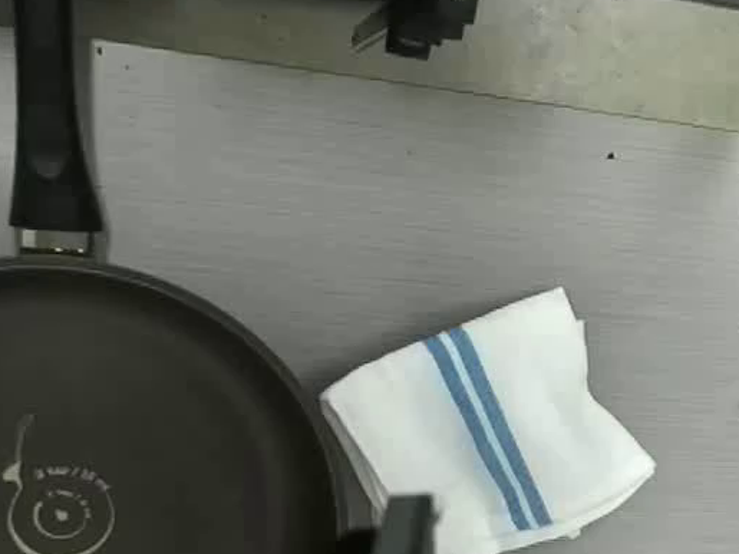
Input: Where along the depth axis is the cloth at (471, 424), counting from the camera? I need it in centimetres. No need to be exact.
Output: ~65 cm
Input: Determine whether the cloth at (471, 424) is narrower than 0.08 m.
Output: no
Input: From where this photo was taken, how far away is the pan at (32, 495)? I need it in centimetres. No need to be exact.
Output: ~61 cm
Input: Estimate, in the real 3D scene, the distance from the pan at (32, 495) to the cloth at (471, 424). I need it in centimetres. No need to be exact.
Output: ~26 cm
